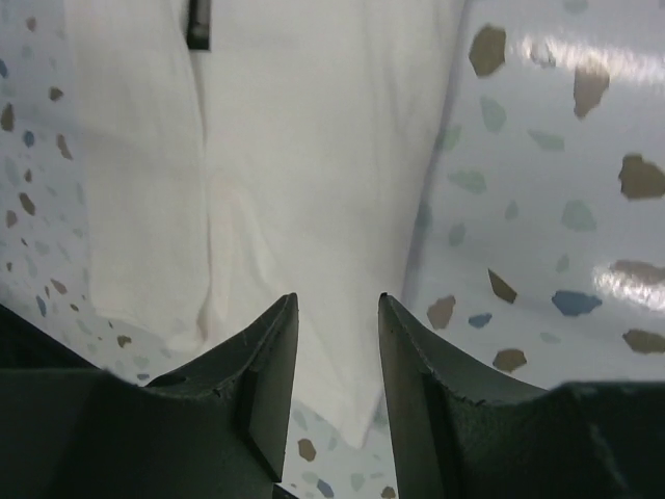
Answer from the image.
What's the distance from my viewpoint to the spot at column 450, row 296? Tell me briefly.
20.2 cm or so.

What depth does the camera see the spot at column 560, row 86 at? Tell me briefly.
15.6 cm from the camera.

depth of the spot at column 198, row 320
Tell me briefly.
Somewhere near 28.6 cm.

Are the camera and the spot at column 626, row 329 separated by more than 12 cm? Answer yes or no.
Yes.

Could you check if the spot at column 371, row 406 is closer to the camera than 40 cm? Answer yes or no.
Yes.

